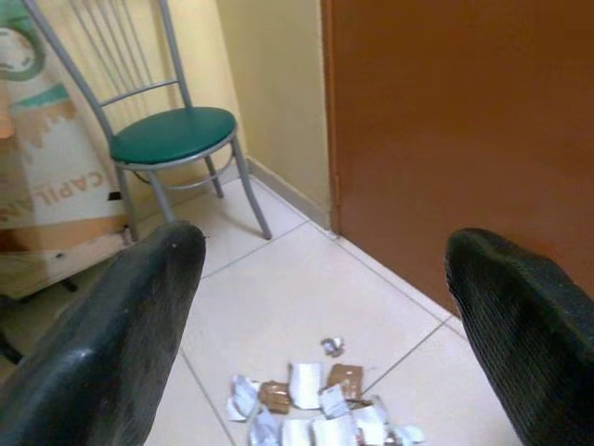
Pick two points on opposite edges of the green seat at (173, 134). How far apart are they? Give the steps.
Physical span: about 32.7 cm
Opposite edges: (111, 148), (235, 121)
Span in the image = sqrt((235 - 111)^2 + (148 - 121)^2) = 127 px
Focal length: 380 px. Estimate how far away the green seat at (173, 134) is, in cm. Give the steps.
Distance from the camera = focal length * physical span / span in the image = 380 * 32.7 / 127 = 97.8 cm
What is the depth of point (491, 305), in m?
0.08
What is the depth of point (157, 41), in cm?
116.7
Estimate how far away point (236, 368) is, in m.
0.90
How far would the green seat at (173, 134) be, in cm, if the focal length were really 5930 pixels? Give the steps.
Distance from the camera = focal length * physical span / span in the image = 5930 * 32.7 / 127 = 1526.9 cm
